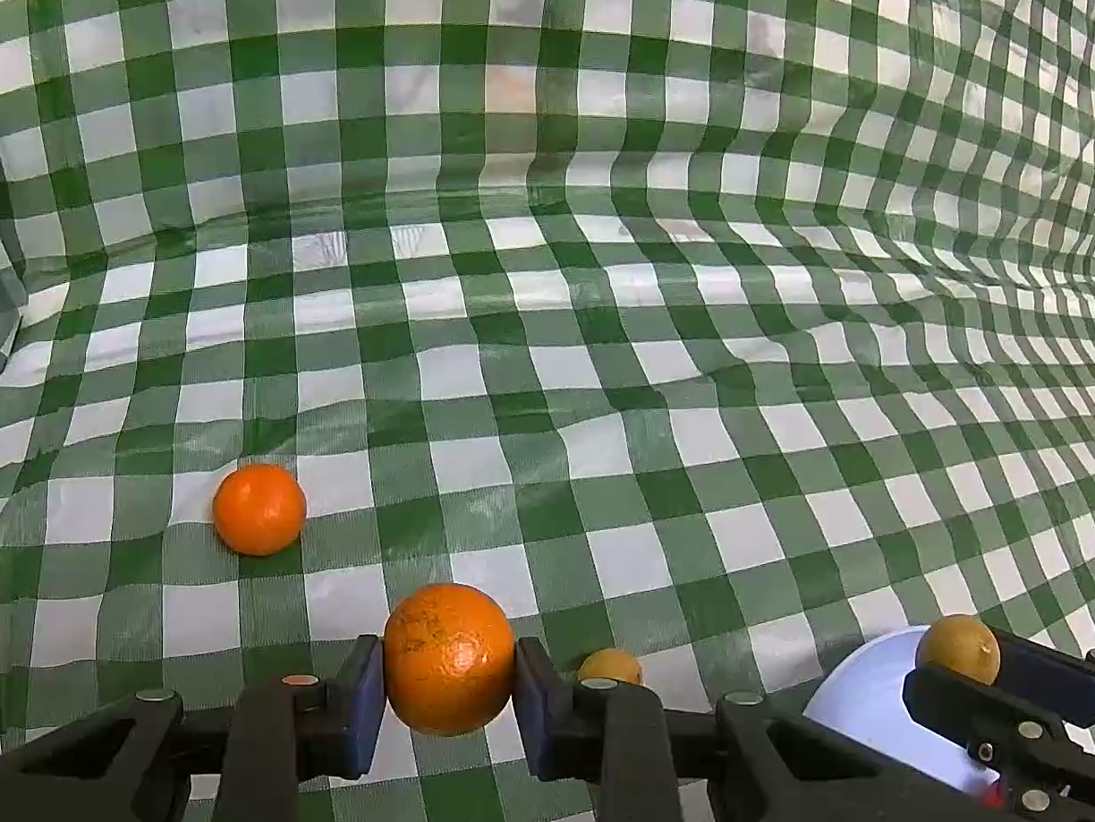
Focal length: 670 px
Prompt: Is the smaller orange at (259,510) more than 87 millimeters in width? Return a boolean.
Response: false

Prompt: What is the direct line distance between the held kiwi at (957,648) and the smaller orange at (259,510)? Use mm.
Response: 254 millimeters

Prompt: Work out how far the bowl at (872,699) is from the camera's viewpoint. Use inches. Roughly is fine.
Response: 10 inches

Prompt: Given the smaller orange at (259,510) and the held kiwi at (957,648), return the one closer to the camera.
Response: the held kiwi

